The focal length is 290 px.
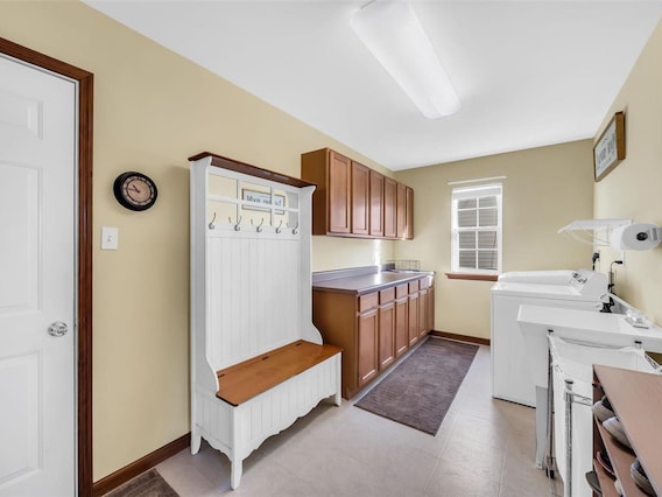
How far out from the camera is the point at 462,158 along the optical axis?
3.98 meters

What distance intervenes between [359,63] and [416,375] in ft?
9.14

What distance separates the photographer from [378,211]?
3.52 meters

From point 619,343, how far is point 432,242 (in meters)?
2.92

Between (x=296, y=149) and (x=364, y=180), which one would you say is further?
(x=364, y=180)

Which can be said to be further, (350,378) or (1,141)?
(350,378)

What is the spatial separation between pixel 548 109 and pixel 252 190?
8.74ft

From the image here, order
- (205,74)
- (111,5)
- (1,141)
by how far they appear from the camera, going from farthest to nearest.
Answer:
(205,74)
(111,5)
(1,141)

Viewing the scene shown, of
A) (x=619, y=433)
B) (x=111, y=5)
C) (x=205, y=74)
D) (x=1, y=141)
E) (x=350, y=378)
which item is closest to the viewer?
(x=619, y=433)

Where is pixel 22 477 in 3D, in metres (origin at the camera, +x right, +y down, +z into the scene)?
(-1.39, 1.03, 1.25)

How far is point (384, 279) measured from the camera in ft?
10.6

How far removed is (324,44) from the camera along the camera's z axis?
1.74m

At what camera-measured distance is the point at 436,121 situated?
9.25 ft

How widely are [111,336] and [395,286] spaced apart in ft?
7.90

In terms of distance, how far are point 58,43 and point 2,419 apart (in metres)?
1.74

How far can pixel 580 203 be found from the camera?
3374 millimetres

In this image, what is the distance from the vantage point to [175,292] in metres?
1.79

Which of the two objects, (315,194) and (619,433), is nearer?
(619,433)

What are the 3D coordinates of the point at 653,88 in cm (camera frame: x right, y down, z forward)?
(179, -89, 166)

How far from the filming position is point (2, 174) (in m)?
1.20

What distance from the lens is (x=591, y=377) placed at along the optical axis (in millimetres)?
1388

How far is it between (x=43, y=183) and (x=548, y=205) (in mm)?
4534

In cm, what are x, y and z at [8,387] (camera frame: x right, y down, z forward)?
(-142, 61, 122)
